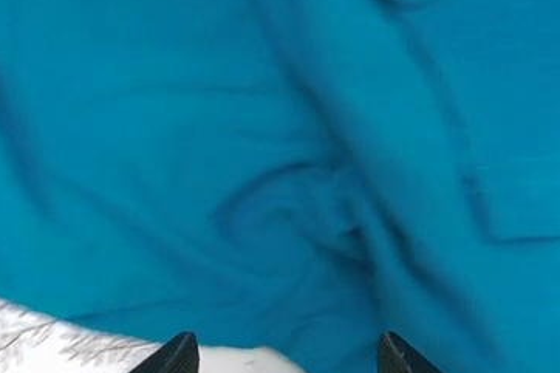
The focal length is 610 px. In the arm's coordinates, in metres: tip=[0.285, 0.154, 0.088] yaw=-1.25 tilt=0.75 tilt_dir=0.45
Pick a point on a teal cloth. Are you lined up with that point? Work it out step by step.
Teal cloth: pixel (296, 123)
Where the gripper would land if lowered vertically: (313, 295)
Gap right in the picture ≈ -0.006 m
Gap up in the picture ≈ 0.060 m
Picture right, in the arm's axes = (cos(yaw), sin(yaw)) = (cos(-1.25), sin(-1.25)) = (0.315, -0.949)
Picture up, in the arm's axes = (-sin(yaw), cos(yaw)) = (0.949, 0.315)
Move = gap right × picture right + gap up × picture up = -0.006 × (0.315, -0.949) + 0.060 × (0.949, 0.315) = (0.055, 0.025) m
Target = tip + move = (0.285, 0.154) + (0.055, 0.025) = (0.340, 0.179) m
Distance to move = √(0.055² + 0.025²) = 0.060 m
Lined up (within 0.02 m)? 0.060 ≥ 0.02, so no
